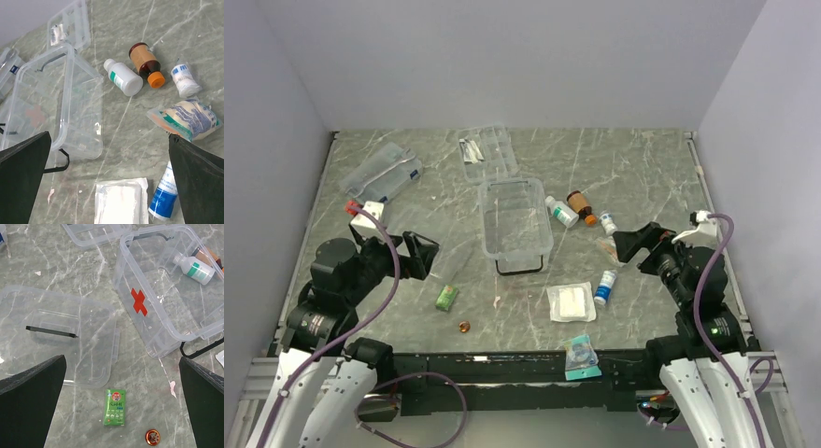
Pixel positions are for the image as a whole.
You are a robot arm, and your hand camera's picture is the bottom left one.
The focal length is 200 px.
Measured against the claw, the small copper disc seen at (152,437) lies right.
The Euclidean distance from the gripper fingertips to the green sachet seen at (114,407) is 0.215 metres.
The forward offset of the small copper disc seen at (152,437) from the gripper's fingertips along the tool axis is 0.006 metres.
